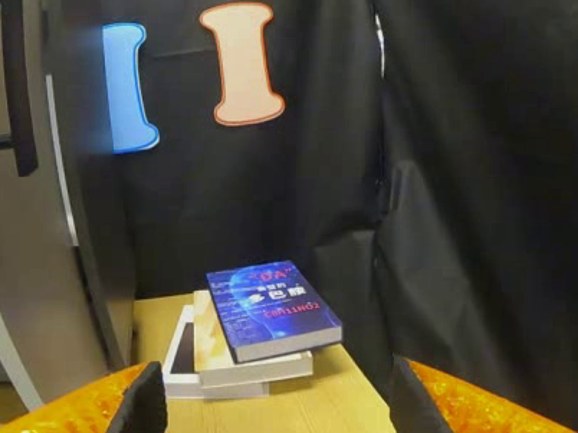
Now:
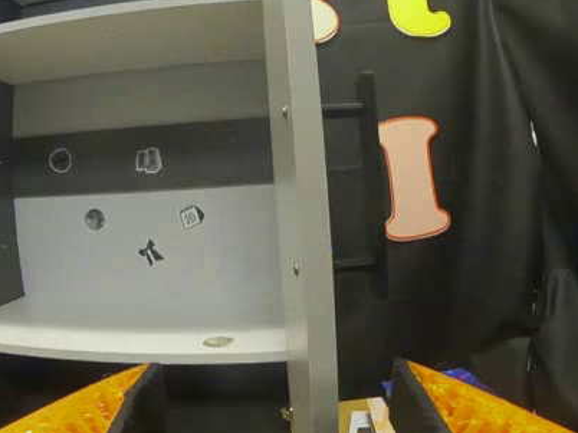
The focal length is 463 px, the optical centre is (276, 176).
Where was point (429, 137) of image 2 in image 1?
[263, 23]
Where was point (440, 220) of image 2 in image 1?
[274, 106]
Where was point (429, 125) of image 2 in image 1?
[264, 12]
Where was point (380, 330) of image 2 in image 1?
[213, 217]
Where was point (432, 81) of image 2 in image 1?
out of view
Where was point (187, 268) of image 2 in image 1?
hidden
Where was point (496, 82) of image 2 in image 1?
out of view
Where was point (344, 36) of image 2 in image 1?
out of view
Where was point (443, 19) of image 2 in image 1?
out of view
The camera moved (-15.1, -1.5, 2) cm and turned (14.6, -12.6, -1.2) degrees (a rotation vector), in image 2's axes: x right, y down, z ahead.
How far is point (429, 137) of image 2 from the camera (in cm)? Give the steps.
Match in image 1: (263, 23)
Lens distortion: too large to triangulate
Estimated depth ≈ 107.3 cm
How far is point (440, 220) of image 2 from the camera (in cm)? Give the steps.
Match in image 1: (274, 106)
Lens distortion: too large to triangulate
Estimated depth ≈ 105.7 cm
